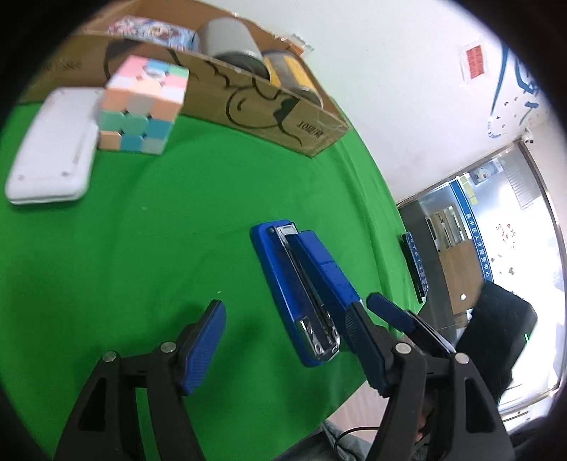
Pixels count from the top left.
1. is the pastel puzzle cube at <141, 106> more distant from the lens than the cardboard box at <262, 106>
no
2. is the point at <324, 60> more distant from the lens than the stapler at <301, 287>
yes
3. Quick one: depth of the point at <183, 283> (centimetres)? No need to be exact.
around 13 centimetres
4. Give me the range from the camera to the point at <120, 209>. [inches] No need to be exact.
around 4 inches
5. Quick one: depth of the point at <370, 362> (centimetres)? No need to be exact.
around 8 centimetres
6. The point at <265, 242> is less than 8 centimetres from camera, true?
no
